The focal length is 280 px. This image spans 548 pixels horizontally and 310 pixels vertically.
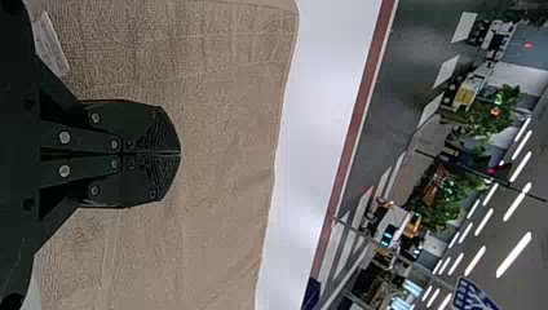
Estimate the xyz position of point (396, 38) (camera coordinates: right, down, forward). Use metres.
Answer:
(1.304, -1.240, 2.974)

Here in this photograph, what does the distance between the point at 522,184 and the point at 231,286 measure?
9.904m

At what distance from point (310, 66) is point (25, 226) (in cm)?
34.2

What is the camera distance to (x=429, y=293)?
29.070 ft

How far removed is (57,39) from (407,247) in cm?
1146.3

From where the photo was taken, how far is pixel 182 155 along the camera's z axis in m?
0.268

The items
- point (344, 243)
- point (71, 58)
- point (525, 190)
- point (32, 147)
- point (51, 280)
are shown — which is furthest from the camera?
point (525, 190)

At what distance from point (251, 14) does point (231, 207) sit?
230 millimetres

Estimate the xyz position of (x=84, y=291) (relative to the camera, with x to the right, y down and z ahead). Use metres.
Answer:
(-0.166, 0.121, 0.243)

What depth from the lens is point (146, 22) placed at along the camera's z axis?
193 millimetres

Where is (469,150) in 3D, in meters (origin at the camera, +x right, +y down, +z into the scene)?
(5.865, -0.100, 8.320)

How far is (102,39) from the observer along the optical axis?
176mm

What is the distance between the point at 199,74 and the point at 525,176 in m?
10.153

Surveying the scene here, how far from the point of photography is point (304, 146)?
0.458m

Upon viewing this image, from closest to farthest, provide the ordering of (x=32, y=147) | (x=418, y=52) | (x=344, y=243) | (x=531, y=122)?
1. (x=32, y=147)
2. (x=418, y=52)
3. (x=344, y=243)
4. (x=531, y=122)

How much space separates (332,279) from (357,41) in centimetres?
584.3

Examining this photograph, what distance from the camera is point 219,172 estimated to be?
319 mm

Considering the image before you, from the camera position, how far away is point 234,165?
0.336 m

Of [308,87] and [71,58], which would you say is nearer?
[71,58]

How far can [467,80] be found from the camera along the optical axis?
7.388m

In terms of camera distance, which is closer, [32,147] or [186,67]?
[32,147]

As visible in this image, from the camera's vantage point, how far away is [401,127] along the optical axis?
4852 mm

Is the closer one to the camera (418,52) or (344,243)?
(418,52)
